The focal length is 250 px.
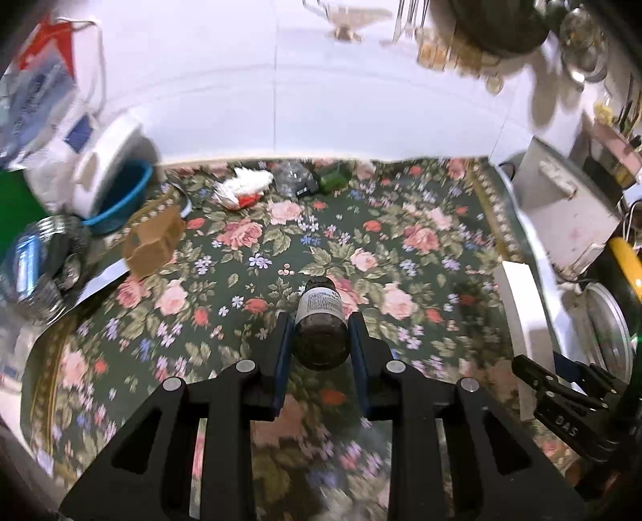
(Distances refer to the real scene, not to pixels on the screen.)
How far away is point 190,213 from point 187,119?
166 mm

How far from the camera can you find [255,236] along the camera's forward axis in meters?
0.313

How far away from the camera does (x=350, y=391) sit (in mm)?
199

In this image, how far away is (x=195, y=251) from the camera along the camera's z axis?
11.29 inches

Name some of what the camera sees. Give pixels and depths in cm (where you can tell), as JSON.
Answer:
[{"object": "can", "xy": [36, 265]}, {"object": "small dark glass bottle", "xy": [321, 325]}, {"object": "blue bowl", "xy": [120, 200]}, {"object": "clear plastic wrapper", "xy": [291, 176]}, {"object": "white box-shaped appliance", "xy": [562, 209]}, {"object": "floral tablecloth", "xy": [225, 281], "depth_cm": 26.4}]

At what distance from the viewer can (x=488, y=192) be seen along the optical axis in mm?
346

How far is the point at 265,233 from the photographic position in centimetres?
31.8

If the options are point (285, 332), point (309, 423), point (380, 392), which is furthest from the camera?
point (309, 423)

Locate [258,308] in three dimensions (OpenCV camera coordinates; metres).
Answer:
(-0.066, 0.052, 0.247)

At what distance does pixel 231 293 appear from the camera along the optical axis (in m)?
0.254

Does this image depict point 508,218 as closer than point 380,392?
No

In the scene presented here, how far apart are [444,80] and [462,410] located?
438mm

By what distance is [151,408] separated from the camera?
0.164 ft

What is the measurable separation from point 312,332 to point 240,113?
1.213 feet

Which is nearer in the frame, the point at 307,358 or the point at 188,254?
the point at 307,358

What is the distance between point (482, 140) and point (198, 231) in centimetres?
52.1

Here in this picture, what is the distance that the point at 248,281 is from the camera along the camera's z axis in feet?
0.876

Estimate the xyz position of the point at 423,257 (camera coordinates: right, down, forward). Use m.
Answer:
(0.138, -0.002, 0.316)
